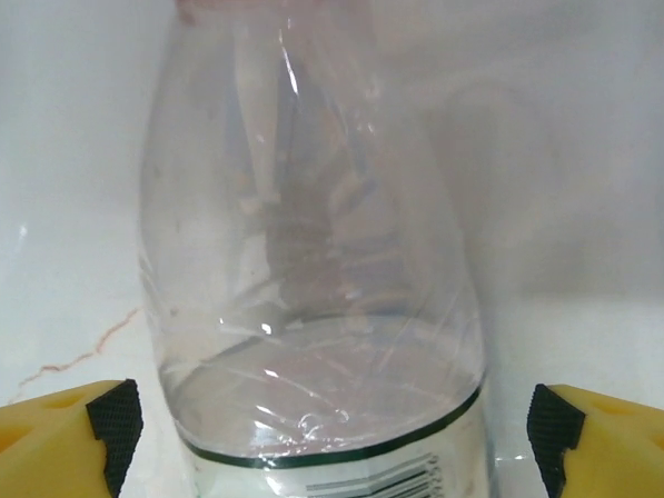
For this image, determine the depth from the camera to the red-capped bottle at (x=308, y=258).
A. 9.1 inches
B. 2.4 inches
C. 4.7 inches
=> C.
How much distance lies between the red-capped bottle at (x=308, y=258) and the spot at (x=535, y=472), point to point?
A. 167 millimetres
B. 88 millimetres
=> B.
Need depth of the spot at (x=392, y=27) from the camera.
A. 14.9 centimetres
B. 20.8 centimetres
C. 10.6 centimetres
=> C.
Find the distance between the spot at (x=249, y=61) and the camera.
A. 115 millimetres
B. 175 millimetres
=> A.
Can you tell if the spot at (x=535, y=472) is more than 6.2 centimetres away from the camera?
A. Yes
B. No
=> A.
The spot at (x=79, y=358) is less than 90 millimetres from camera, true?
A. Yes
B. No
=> B.
